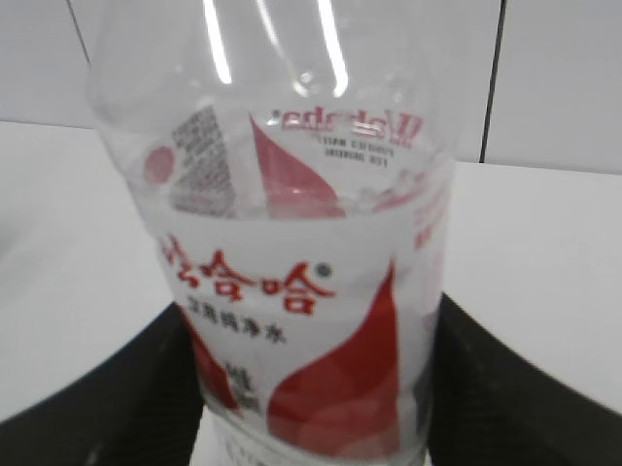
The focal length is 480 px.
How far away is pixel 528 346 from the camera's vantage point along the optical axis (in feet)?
0.861

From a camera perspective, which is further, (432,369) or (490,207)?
(490,207)

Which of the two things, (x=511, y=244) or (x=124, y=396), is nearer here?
(x=124, y=396)

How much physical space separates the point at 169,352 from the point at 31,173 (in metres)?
0.483

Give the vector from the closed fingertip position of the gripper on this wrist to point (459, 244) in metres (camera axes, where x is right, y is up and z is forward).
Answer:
(0.104, 0.005, 0.217)

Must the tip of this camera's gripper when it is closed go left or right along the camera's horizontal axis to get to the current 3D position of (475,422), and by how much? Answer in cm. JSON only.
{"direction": "right", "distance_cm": 2.6}

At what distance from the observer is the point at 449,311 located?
99 millimetres

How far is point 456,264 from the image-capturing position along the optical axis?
0.321 m

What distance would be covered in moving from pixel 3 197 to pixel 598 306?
0.493m

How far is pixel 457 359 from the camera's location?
8.3 centimetres

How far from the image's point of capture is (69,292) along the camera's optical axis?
0.334 meters

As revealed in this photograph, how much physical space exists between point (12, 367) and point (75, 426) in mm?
271

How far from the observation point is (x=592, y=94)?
1.173 feet

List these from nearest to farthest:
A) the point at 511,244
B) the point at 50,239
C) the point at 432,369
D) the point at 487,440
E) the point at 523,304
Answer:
1. the point at 487,440
2. the point at 432,369
3. the point at 523,304
4. the point at 511,244
5. the point at 50,239

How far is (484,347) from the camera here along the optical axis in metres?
0.086

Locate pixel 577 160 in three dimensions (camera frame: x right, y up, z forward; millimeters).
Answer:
(216, 45, 392)

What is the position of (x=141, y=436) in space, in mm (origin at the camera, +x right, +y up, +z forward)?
(-25, -32, 69)

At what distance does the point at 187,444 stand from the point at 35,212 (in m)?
0.400

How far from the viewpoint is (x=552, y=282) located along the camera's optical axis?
0.301 m

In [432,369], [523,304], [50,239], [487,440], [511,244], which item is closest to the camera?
[487,440]

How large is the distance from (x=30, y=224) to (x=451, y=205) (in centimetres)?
35.1

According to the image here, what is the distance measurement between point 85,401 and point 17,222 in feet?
1.338

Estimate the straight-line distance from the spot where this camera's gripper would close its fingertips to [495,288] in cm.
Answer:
21.3

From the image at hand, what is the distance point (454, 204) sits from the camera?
377 mm

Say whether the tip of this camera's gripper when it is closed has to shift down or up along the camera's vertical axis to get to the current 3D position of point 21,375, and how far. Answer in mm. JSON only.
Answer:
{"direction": "down", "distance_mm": 67}

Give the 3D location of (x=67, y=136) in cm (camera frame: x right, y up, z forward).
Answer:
(-28.3, 9.1, 55.4)

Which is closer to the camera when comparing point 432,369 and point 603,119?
point 432,369
